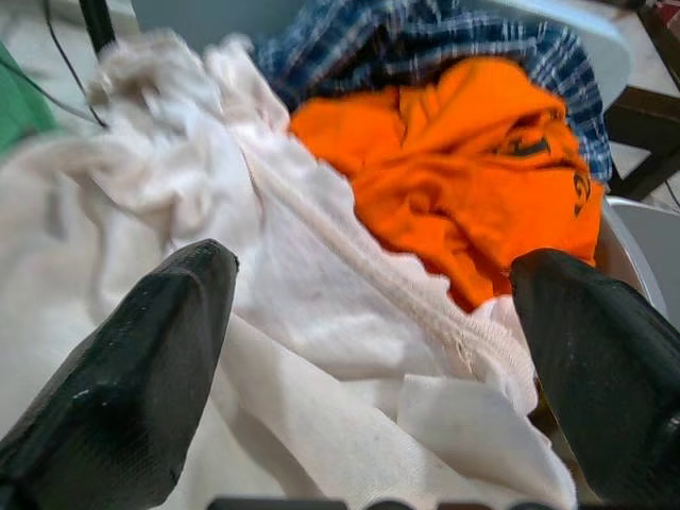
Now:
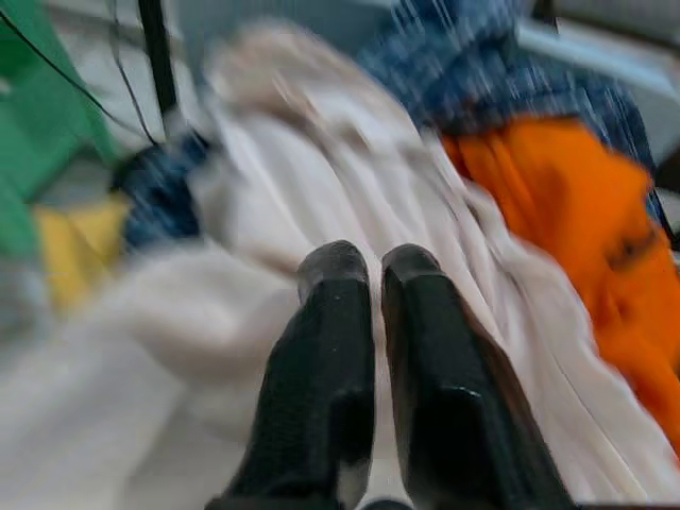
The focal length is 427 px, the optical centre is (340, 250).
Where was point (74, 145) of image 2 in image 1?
[18, 132]
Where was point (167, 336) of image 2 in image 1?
hidden
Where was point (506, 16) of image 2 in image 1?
out of view
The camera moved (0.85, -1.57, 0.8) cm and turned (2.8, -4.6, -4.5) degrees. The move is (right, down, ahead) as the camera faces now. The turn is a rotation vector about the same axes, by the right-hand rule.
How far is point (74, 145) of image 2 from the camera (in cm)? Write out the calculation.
In image 1: (18, 132)
Lens distortion: small
Without the rotation = (18, 132) rotated by (-2.8, 4.6, 4.5) degrees = (81, 138)
Parallax in x = 81 - 74 = 7 px, too small to triangulate
Estimated depth ≈ 87.1 cm
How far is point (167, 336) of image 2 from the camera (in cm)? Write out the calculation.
In image 1: hidden, so can't triangulate
Estimated depth ≈ 10.2 cm
